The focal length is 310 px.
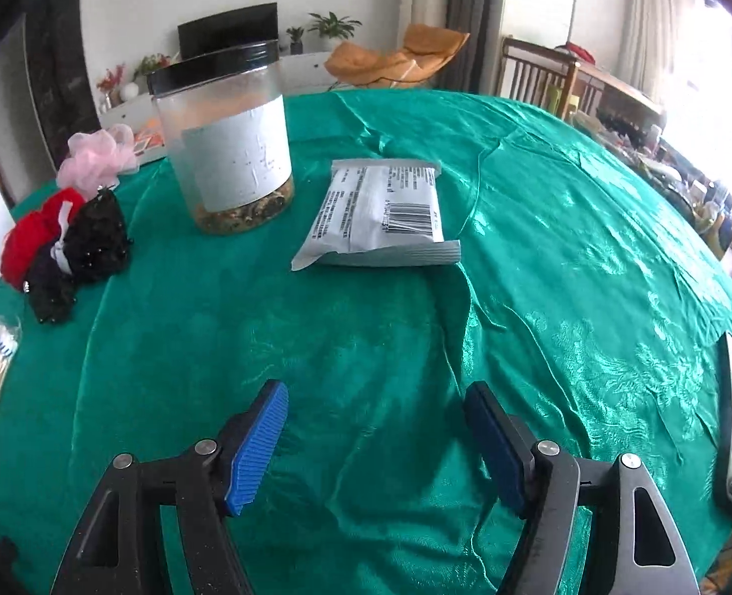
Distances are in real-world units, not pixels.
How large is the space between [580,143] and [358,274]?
1.530 feet

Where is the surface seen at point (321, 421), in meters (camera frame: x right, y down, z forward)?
(-0.018, 0.048, 0.113)

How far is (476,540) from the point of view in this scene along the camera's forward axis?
3.15 inches

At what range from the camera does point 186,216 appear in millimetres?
205

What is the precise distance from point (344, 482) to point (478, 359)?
0.077 metres

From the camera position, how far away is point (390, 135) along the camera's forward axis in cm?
29.3

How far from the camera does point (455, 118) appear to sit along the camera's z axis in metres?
0.352

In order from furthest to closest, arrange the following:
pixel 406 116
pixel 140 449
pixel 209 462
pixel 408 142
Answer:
pixel 406 116 > pixel 408 142 > pixel 140 449 > pixel 209 462

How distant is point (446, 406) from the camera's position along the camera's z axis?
0.115m

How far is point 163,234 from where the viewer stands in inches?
7.56

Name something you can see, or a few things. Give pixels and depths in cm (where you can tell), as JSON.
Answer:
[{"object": "silver-white snack packet", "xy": [385, 213], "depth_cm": 16.3}, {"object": "clear jar", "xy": [225, 143]}, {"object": "green tablecloth", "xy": [378, 353], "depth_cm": 13.3}]

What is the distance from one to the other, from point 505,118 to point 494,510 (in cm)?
48.4

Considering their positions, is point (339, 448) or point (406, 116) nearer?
point (339, 448)

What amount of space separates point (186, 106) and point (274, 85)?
54mm

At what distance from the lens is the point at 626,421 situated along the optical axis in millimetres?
103

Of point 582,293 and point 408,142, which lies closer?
point 582,293

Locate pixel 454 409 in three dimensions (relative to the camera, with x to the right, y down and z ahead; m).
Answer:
(0.036, 0.045, 0.114)

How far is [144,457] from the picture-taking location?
0.096m
